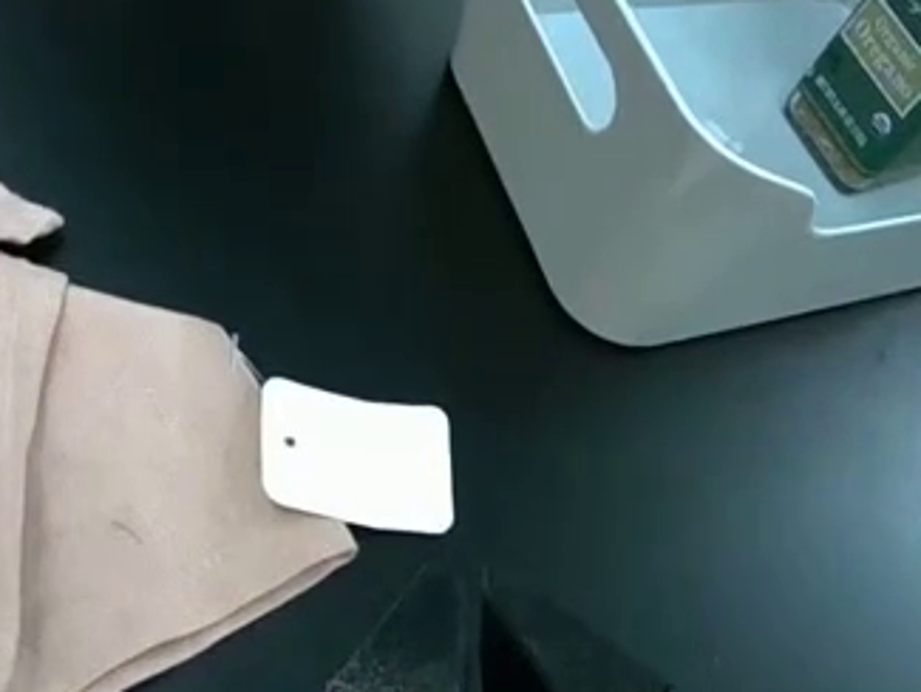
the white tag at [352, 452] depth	22.6 cm
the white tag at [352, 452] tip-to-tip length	4.8 cm
